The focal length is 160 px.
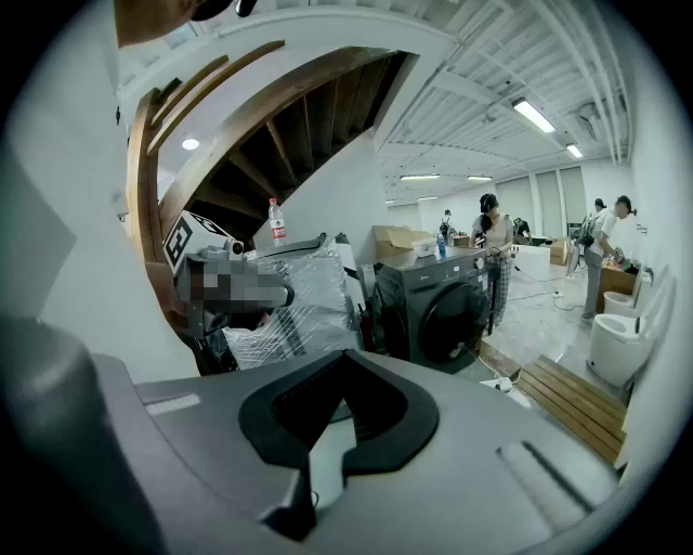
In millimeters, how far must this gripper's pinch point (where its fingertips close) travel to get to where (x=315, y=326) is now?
649

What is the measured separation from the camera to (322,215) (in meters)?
2.004

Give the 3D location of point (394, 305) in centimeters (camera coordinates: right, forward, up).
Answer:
(28.7, 95.8, -20.0)

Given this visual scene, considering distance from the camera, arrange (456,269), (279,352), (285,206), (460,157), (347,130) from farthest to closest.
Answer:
(460,157), (285,206), (347,130), (456,269), (279,352)

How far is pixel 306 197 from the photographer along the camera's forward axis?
75.18 inches

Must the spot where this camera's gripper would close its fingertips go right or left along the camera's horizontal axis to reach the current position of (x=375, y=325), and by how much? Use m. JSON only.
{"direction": "right", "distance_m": 0.264}

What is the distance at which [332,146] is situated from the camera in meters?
1.777

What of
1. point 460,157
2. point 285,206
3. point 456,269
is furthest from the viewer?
point 460,157

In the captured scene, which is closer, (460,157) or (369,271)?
(369,271)

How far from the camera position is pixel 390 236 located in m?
1.592

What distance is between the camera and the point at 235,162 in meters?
0.710

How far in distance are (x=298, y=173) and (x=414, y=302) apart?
6.323 feet

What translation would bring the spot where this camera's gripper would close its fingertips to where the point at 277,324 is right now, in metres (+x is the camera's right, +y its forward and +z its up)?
(-0.301, 0.565, -0.179)

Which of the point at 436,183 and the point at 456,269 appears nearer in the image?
the point at 456,269

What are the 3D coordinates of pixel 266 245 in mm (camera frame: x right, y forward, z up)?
(-1049, 1986, 349)

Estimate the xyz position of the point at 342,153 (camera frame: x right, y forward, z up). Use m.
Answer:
(-0.062, 1.874, 1.567)

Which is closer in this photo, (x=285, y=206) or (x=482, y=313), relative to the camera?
(x=482, y=313)

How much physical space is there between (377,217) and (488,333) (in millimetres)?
2087

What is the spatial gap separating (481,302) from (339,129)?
2.064m

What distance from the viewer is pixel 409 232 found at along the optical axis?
169.3 centimetres

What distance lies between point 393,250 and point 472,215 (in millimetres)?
4691

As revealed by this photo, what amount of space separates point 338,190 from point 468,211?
15.813ft

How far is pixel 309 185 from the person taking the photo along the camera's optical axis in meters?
1.881

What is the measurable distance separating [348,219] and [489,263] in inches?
69.47

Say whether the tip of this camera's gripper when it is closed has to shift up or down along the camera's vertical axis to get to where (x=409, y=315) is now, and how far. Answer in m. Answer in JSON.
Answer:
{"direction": "down", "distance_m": 0.173}

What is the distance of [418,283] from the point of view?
30.51 inches

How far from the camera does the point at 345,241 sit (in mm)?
1668
